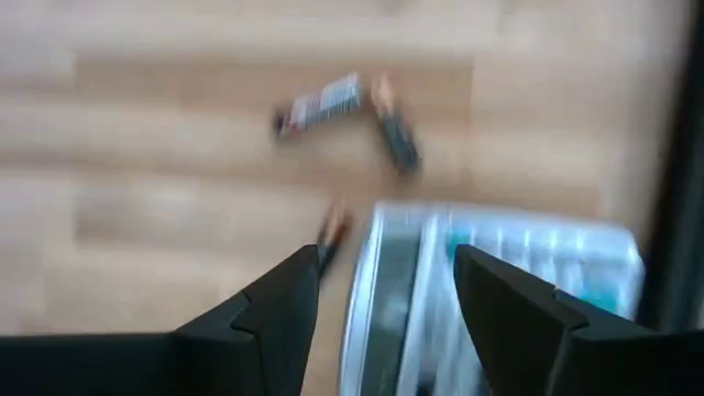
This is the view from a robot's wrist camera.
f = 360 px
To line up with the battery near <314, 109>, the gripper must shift left.
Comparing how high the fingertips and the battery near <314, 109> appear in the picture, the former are lower.
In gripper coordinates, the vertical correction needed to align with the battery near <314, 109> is 3.2 centimeters up.
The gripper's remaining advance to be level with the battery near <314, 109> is 10.6 centimeters.
